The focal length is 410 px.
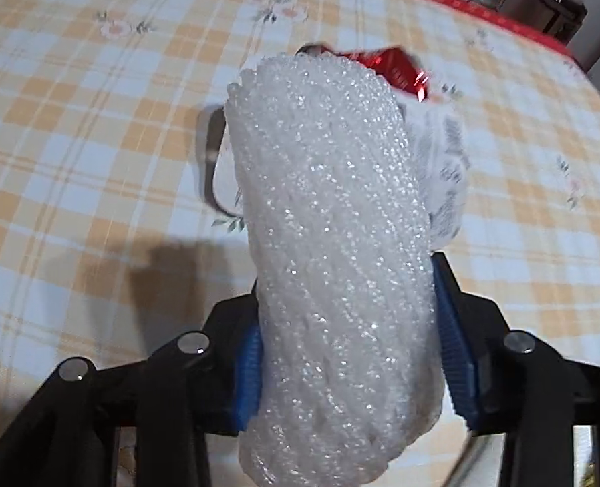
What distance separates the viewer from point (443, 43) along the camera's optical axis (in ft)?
1.371

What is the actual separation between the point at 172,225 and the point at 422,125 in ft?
0.579

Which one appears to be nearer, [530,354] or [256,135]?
[530,354]

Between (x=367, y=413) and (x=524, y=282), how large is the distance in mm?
251

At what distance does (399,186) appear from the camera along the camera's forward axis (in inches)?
4.33

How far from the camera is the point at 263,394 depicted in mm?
93

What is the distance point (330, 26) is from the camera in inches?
14.80

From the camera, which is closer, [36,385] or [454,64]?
[36,385]

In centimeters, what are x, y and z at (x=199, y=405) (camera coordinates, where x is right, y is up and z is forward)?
(-2.0, -3.2, 7.4)

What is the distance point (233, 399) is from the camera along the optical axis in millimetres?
76

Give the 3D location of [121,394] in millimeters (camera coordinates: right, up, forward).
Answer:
(-37, -32, 75)

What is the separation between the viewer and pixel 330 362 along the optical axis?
9.3 cm

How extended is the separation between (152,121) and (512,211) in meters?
0.297

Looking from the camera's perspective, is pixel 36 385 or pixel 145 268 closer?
pixel 36 385

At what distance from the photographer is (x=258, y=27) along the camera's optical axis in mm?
348

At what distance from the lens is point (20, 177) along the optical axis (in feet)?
0.742

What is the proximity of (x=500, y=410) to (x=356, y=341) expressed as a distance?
0.124ft

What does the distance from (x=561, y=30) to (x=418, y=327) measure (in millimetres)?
1336

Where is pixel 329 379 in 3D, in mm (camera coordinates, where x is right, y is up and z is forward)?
(6, -32, 91)

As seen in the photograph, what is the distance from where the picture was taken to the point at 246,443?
0.094 m

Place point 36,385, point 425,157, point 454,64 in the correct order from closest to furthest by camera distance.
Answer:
point 36,385, point 425,157, point 454,64

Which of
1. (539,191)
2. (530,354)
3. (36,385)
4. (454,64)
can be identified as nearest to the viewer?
(530,354)

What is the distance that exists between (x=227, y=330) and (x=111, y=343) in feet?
0.479
